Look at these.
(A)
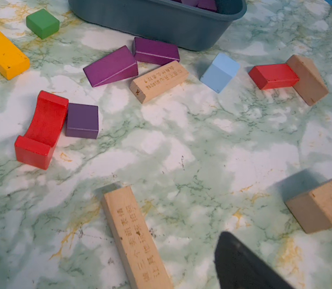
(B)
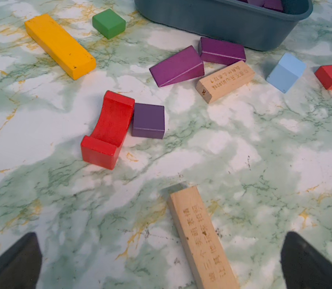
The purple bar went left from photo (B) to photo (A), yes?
Yes
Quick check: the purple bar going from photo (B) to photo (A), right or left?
Left
